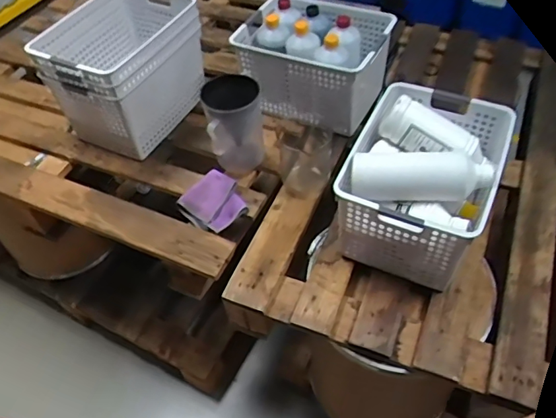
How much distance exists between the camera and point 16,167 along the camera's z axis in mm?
1286

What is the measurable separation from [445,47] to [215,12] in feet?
2.485

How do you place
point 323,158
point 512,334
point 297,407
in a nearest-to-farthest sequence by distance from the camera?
point 512,334 → point 323,158 → point 297,407

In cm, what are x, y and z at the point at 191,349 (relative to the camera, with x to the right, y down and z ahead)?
(-26.2, 42.3, 150.4)

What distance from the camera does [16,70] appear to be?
5.279 ft

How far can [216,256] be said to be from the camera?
1.064 m

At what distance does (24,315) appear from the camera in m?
1.856

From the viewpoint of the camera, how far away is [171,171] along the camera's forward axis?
1230 mm

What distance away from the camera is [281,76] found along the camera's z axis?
3.986ft

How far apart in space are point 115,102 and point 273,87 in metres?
0.387

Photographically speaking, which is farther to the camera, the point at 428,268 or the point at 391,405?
the point at 391,405

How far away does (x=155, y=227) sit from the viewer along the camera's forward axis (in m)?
1.107

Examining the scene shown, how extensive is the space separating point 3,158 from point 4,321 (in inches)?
31.73

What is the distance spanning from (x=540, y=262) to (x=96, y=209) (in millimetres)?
976

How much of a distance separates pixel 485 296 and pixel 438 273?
0.159 meters

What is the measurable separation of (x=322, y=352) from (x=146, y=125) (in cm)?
73.5

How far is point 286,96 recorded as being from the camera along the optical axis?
1.270 m

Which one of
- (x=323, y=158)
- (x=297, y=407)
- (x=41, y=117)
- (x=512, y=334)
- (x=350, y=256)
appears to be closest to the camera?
(x=512, y=334)

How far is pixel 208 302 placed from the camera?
1.588m

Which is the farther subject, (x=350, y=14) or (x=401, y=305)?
(x=350, y=14)

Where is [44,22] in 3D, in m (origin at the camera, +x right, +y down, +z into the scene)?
(-0.783, -0.626, 1.673)

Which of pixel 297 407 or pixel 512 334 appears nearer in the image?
pixel 512 334

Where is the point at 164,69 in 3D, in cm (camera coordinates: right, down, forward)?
(-27.0, -33.2, 118.7)
